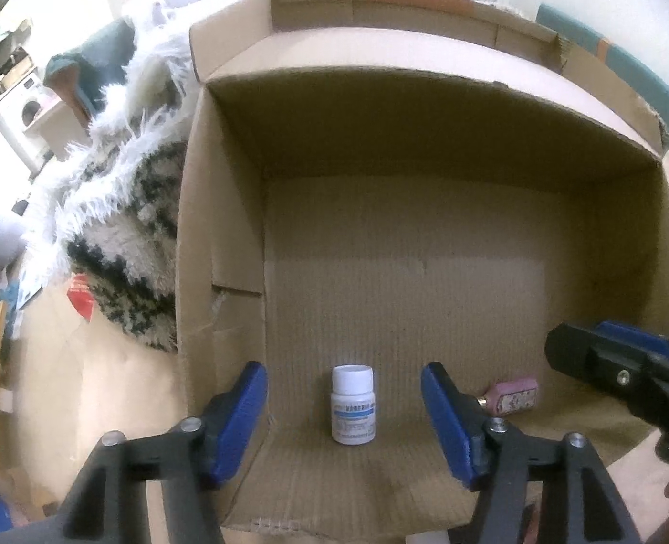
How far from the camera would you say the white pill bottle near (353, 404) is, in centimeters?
16.1 cm

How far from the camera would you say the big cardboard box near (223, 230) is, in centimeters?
12.5 cm

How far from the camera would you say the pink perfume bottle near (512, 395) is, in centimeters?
16.7 cm

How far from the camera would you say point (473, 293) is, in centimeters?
18.8 cm

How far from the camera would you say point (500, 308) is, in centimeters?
18.6 cm

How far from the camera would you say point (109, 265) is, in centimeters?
15.7 cm

